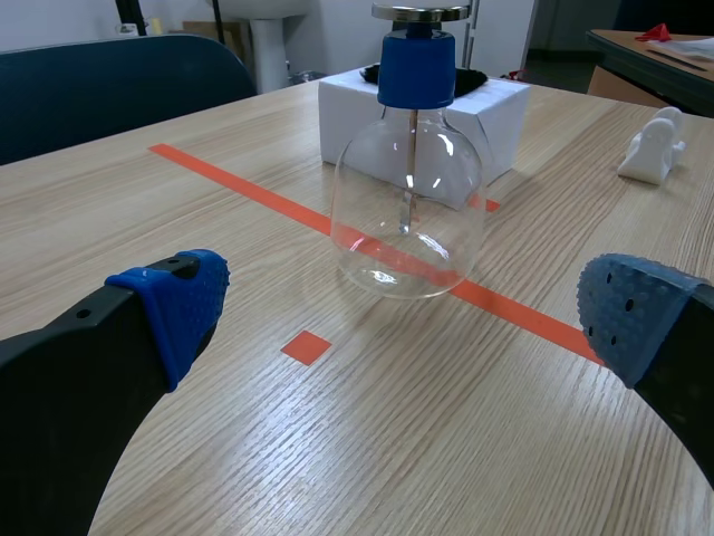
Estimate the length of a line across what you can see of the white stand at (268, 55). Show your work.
True span ≈ 15.0 cm
Opposite edges: (254, 57), (284, 54)
Span in the image = √((284 − 254)² + (57 − 54)²) = 30 px
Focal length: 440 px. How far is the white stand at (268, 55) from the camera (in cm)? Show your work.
Depth = focal length × true span / span in the image = 440 × 15.0 / 30 = 220.0 cm
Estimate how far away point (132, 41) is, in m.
0.55
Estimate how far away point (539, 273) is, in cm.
29.8
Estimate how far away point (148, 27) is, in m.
1.92
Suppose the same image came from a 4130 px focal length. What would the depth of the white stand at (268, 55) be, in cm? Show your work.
Depth = focal length × true span / span in the image = 4130 × 15.0 / 30 = 2065.0 cm
